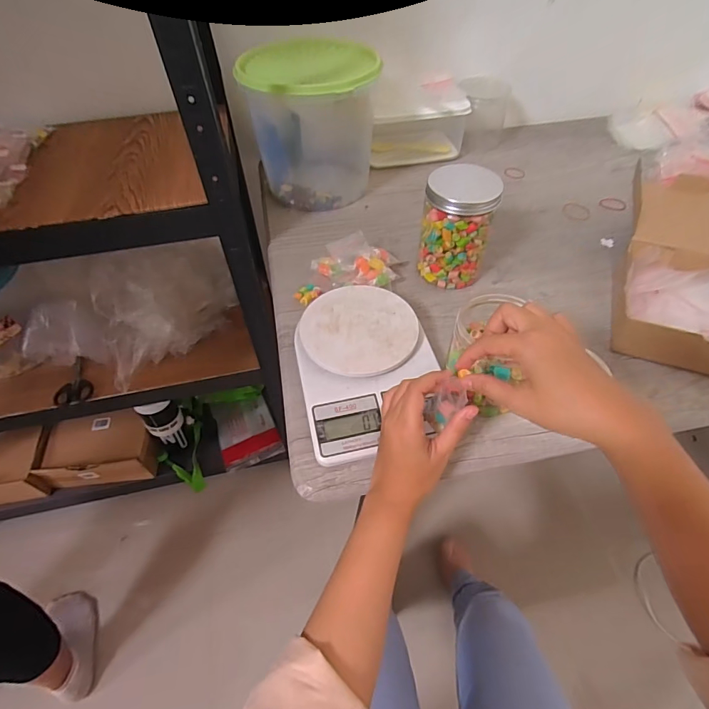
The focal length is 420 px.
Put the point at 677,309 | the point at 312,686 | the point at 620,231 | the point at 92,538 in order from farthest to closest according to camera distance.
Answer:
the point at 92,538 → the point at 620,231 → the point at 677,309 → the point at 312,686

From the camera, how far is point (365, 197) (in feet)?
2.380

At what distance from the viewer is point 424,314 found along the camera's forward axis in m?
0.545

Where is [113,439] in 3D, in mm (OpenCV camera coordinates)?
(-603, 213, 1057)

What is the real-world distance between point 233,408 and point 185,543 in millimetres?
370

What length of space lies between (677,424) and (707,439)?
1005 mm

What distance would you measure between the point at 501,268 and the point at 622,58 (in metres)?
0.591

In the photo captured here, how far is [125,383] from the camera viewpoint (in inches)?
31.64

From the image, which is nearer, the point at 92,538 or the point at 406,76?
the point at 406,76

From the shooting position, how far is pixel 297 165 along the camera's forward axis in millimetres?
788

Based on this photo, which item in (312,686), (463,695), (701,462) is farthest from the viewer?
(701,462)

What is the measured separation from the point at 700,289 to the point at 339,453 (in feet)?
1.521

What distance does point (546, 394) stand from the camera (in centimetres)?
28.5

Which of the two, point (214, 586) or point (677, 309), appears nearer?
point (677, 309)

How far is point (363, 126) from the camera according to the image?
692 mm

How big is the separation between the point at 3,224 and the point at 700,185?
943 millimetres

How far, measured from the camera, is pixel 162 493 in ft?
3.885

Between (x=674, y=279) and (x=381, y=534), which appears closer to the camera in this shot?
(x=381, y=534)

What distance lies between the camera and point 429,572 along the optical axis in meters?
1.038

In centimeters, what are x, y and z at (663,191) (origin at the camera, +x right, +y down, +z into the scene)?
(45.4, -24.0, 62.1)

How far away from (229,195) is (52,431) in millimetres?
912

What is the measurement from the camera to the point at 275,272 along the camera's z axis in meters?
0.613

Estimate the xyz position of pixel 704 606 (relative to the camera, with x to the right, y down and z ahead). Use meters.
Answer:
(0.213, 0.154, 0.257)
